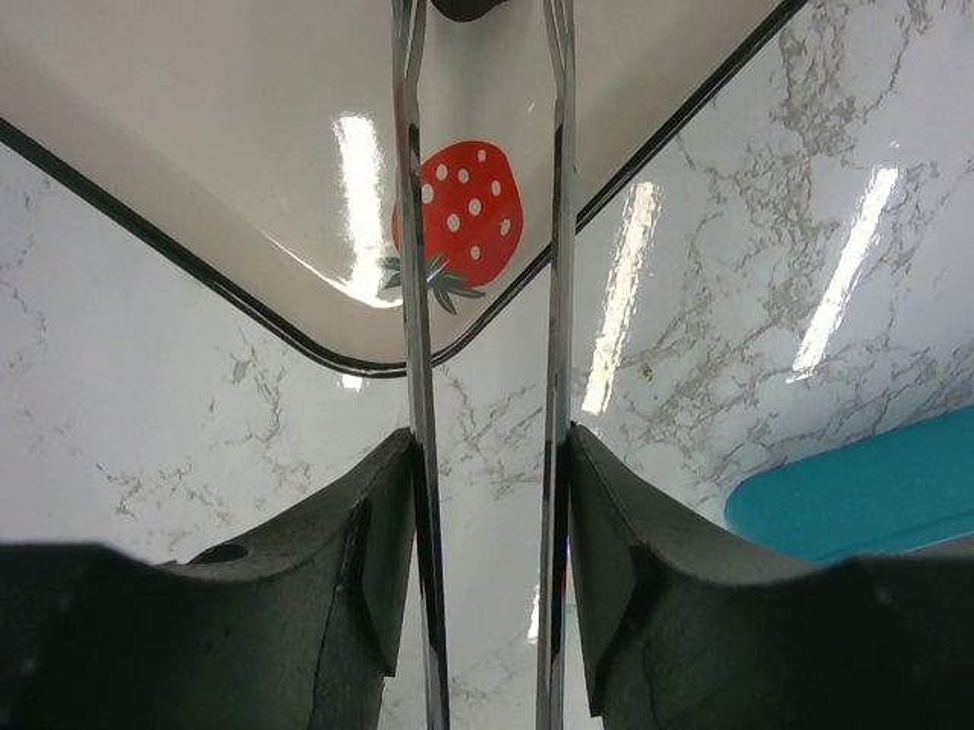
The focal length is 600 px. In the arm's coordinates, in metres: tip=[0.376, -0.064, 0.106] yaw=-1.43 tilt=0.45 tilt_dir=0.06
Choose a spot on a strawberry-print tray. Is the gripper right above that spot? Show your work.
Strawberry-print tray: at (224, 125)
Where the gripper would land: (483, 330)
Gap right in the image ≈ -0.085 m
Gap up in the image ≈ 0.071 m
Image right, in the arm's axes = (cos(yaw), sin(yaw)) = (cos(-1.43), sin(-1.43)) = (0.140, -0.990)
Image up, in the arm's axes = (-sin(yaw), cos(yaw)) = (0.990, 0.140)
Move = gap right × image right + gap up × image up = -0.085 × (0.140, -0.990) + 0.071 × (0.990, 0.140) = (0.058, 0.094) m
Target = tip + move = (0.376, -0.064) + (0.058, 0.094) = (0.434, 0.030) m
Distance to move = √(0.058² + 0.094²) = 0.110 m
Lined up (within 0.02 m)? 0.110 ≥ 0.02, so no
